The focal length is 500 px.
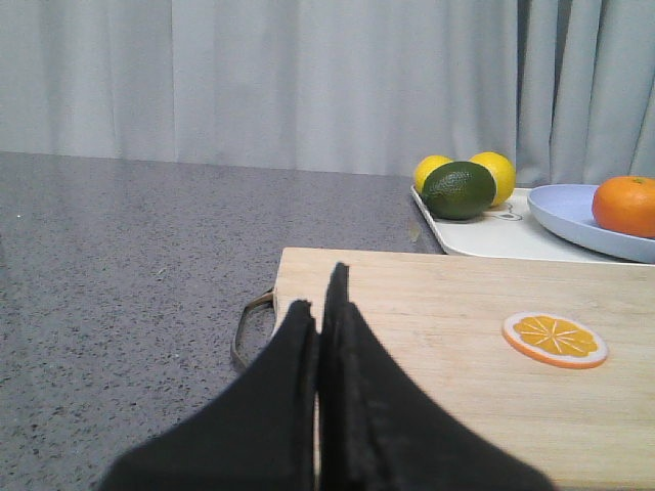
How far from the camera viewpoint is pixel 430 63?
72.3 cm

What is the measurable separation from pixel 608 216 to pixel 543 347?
0.295 metres

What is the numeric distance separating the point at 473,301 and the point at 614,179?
0.945 feet

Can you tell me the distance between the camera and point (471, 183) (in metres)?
0.536

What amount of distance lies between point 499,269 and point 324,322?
1.019 ft

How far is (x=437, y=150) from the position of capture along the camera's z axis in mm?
770

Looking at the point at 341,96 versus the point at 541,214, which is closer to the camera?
the point at 541,214

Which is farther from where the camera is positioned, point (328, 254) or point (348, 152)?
point (348, 152)

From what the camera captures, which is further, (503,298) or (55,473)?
(503,298)

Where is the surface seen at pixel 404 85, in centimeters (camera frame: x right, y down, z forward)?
(11.1, -20.0, 73.3)

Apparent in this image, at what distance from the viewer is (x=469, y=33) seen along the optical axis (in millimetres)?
712

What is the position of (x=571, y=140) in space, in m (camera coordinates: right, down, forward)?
(0.370, -0.125, 0.768)

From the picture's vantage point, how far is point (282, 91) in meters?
0.730

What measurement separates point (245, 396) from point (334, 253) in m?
0.338

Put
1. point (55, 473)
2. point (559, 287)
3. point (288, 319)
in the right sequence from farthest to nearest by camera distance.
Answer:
point (559, 287), point (55, 473), point (288, 319)

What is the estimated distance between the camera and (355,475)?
2.43 inches

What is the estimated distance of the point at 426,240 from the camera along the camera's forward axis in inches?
19.70

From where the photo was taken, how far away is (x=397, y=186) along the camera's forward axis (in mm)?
716

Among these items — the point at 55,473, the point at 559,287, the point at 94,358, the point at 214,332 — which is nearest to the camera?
the point at 55,473

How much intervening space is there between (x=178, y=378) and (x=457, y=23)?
2.050ft

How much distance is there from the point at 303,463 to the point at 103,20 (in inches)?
29.71

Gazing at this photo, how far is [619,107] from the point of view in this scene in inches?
29.60

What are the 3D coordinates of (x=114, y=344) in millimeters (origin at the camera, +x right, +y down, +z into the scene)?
(-126, 71, 297)
